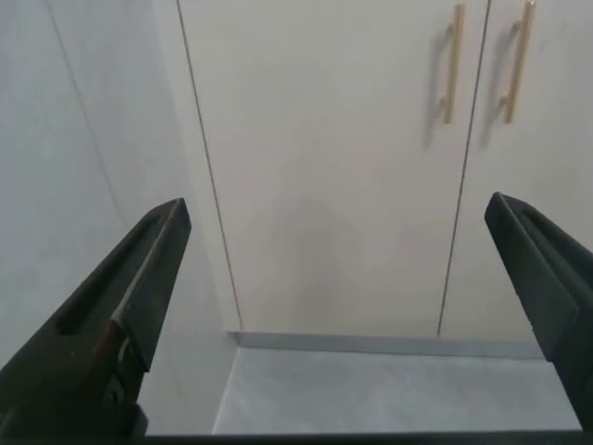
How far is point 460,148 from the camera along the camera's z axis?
59.6 cm

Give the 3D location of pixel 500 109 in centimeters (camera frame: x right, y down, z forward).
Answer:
(29.5, -16.3, 56.1)

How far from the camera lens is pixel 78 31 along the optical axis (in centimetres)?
42.1

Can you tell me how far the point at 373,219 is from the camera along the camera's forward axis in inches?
26.53

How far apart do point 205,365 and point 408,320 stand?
40.0 cm

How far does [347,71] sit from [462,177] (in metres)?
0.246

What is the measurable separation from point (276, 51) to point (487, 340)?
69.4 centimetres

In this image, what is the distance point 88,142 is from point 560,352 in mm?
457

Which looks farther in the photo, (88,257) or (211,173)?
(211,173)

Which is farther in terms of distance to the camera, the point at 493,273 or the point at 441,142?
the point at 493,273

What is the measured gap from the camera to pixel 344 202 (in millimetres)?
661

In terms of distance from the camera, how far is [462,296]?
743 millimetres

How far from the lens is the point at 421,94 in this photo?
1.843 ft

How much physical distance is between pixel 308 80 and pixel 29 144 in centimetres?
35.6

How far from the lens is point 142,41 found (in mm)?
526

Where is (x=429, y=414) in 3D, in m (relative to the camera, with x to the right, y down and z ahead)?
(0.262, 0.377, 0.760)

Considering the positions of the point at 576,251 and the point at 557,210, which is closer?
the point at 576,251

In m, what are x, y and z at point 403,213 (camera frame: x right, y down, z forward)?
(0.180, -0.015, 0.662)

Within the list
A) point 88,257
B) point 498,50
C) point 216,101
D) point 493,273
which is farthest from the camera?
point 493,273

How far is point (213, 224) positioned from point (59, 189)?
0.331 m

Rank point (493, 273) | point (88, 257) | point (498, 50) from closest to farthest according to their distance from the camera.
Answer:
point (88, 257)
point (498, 50)
point (493, 273)

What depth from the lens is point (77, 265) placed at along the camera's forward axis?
0.410 meters

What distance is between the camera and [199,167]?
25.75 inches
